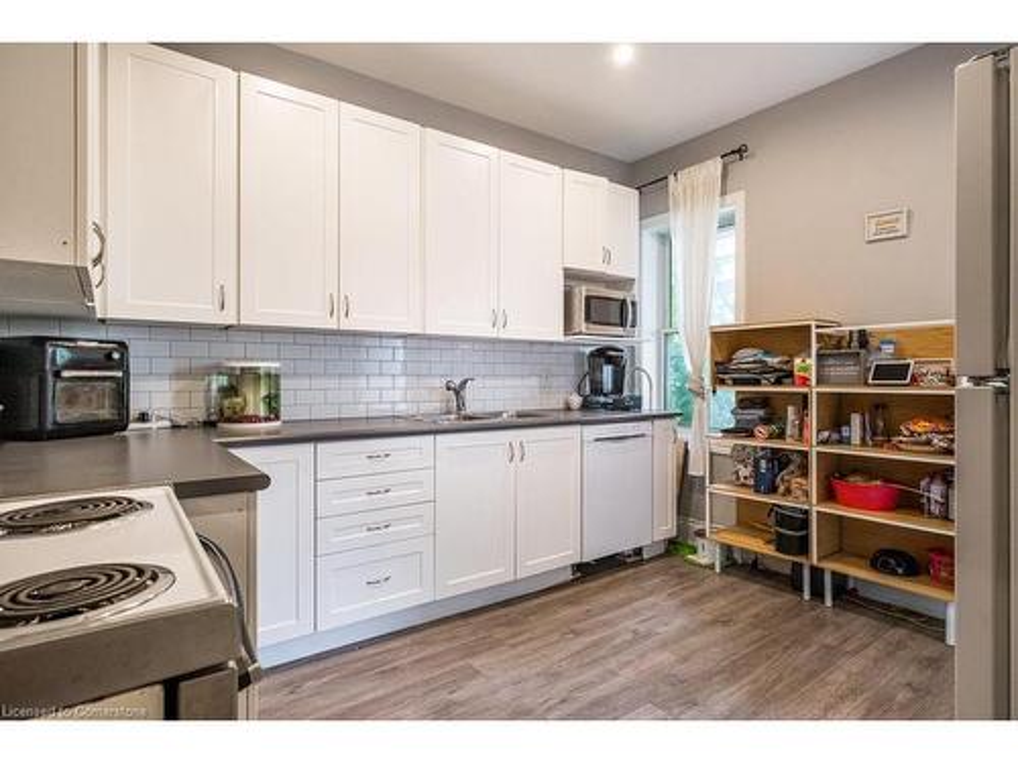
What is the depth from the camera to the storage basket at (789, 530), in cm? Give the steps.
Edges: (789, 506), (789, 556)
True span across the view ~ 25.1 cm
Span in the image = 556 - 506 = 50 px
Focal length ~ 540 px
Depth = focal length * true span / span in the image = 540 * 25.1 / 50 = 271.1 cm
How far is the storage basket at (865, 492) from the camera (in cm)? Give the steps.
Edges: (831, 490), (900, 498)
True span across the view ~ 32.7 cm
Span in the image = sqrt((900 - 831)**2 + (498 - 490)**2) = 69 px
Depth = focal length * true span / span in the image = 540 * 32.7 / 69 = 255.9 cm
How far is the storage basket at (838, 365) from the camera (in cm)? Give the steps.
Edges: (816, 365), (866, 365)
True span across the view ~ 24.2 cm
Span in the image = 866 - 816 = 50 px
Depth = focal length * true span / span in the image = 540 * 24.2 / 50 = 261.4 cm
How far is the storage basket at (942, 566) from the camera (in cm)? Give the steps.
Edges: (943, 549), (943, 587)
True span across the view ~ 16.4 cm
Span in the image = 587 - 549 = 38 px
Depth = focal length * true span / span in the image = 540 * 16.4 / 38 = 233.1 cm
